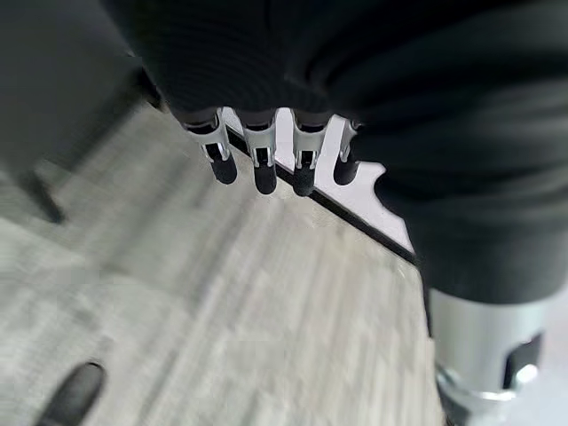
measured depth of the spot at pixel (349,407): 68.4 centimeters
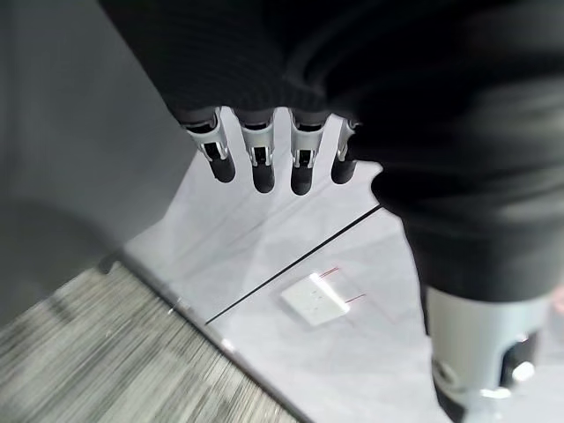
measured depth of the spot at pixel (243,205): 41.2 centimeters
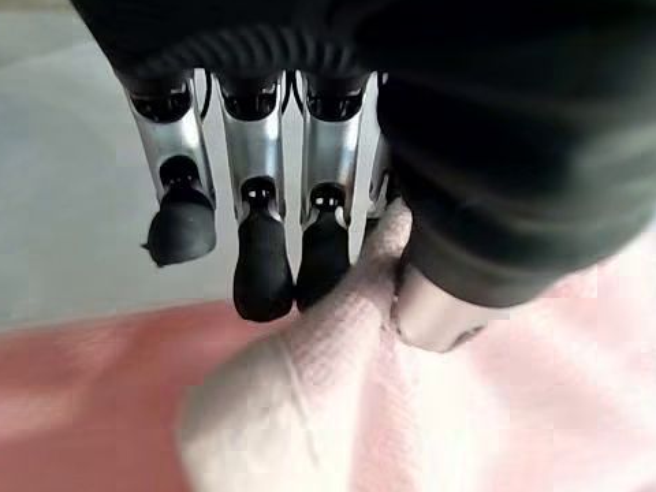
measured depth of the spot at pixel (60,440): 16.6 centimeters
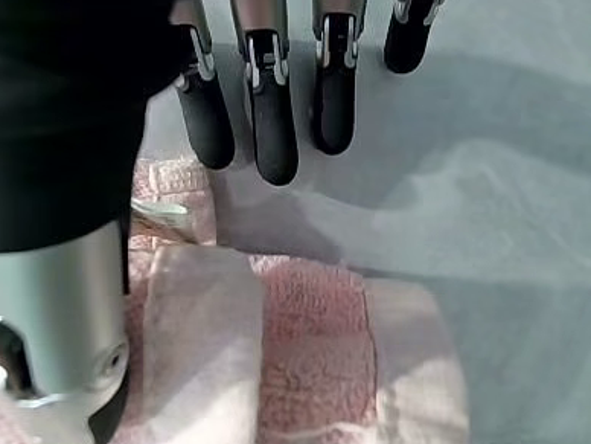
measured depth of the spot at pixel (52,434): 8.9 centimeters
